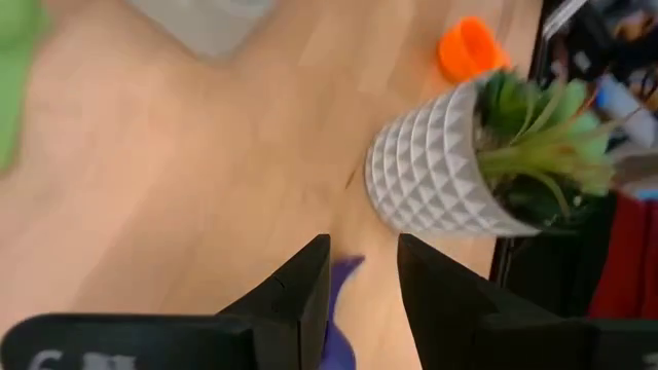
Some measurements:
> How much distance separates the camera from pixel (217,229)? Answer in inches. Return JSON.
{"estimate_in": 9.8}
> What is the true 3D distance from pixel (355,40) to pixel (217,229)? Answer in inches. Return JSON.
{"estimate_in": 9.6}
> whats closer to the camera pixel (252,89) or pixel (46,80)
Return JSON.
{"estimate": "pixel (46,80)"}
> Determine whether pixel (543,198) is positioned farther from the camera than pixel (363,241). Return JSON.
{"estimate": false}
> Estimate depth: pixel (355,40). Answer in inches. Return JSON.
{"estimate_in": 14.0}
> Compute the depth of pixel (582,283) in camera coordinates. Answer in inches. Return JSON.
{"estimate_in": 21.6}
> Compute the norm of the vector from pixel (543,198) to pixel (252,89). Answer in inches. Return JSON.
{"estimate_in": 9.4}
